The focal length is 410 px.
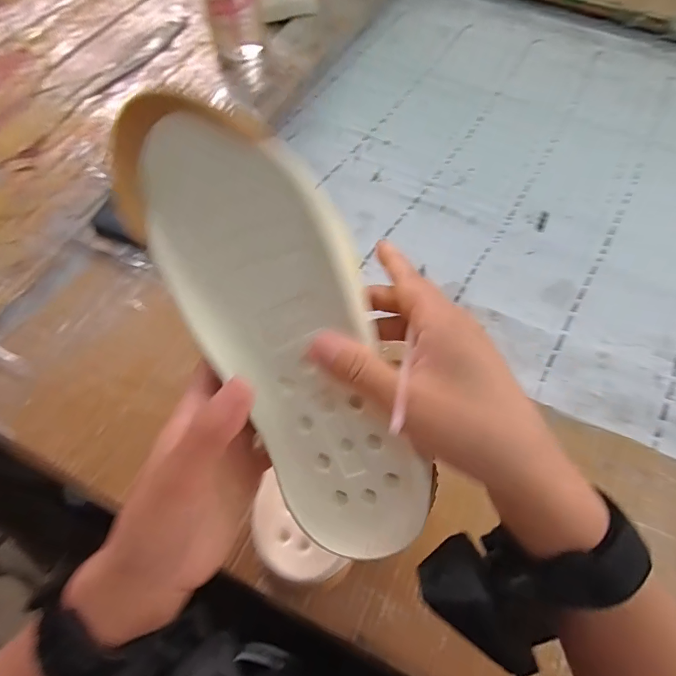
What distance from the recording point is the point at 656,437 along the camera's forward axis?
1.440 feet

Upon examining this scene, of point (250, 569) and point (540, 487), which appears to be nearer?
point (540, 487)

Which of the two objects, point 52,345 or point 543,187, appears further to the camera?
point 543,187

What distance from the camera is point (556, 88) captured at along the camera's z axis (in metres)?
0.713

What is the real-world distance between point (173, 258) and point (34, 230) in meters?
0.400

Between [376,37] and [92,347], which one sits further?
[376,37]

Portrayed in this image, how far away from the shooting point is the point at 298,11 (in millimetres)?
685

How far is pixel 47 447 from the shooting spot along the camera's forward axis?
0.390 m

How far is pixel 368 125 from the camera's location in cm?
66.2

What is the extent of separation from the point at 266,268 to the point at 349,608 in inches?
11.11

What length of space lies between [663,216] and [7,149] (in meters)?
0.909

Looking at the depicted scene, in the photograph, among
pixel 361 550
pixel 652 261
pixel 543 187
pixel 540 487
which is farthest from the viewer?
pixel 543 187

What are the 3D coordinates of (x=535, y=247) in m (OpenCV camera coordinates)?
(0.265, -0.122, 0.553)

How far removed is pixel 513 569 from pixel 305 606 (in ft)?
0.726

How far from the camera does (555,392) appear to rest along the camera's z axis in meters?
0.448

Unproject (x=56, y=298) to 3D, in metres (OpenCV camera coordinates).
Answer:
(-0.311, -0.043, 0.457)

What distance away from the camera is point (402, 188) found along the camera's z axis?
0.596m

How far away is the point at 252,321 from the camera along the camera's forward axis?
22.2cm

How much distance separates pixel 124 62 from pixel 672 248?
86.3 cm

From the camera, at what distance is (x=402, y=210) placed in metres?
0.577

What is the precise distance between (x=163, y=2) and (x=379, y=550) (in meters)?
0.935

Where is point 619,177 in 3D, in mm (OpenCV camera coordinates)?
(421, -241, 617)

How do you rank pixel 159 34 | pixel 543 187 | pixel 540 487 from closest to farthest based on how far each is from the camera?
1. pixel 540 487
2. pixel 543 187
3. pixel 159 34
